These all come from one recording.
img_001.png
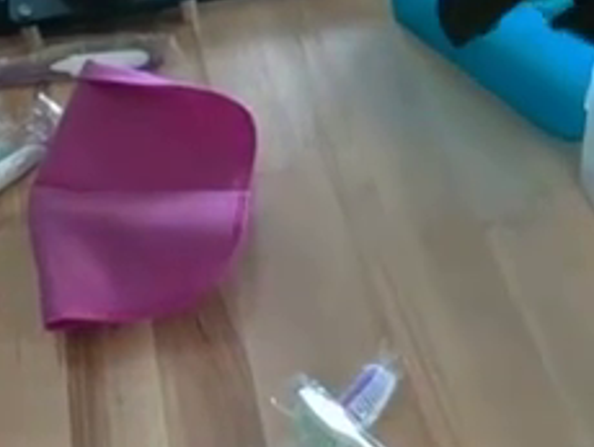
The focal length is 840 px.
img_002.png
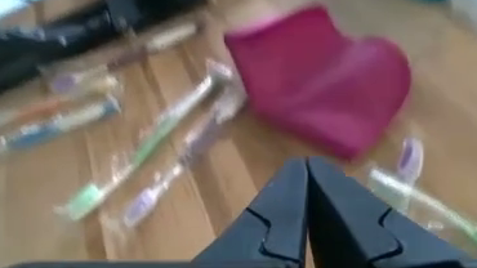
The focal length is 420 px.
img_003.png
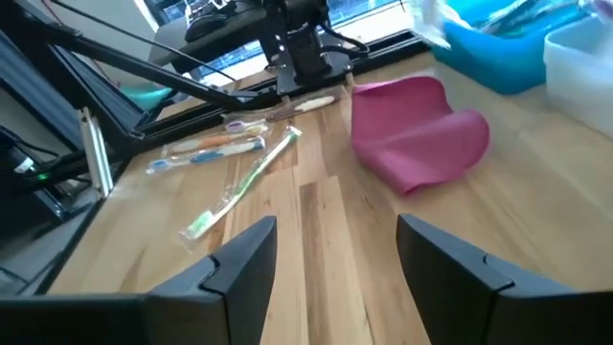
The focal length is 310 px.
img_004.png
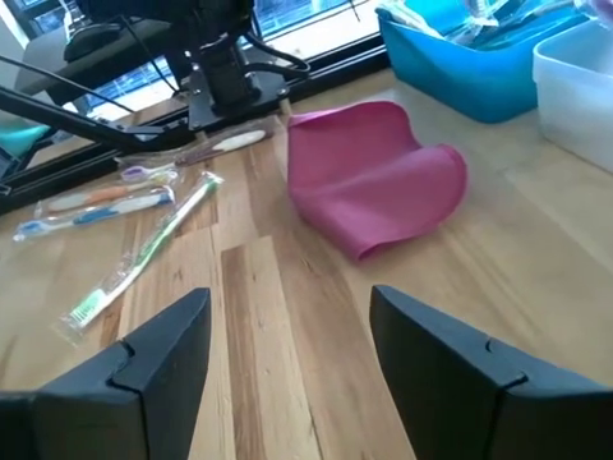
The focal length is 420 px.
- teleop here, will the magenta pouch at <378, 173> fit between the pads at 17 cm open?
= yes
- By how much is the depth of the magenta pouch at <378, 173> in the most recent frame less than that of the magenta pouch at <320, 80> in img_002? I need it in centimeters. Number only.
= 4.7
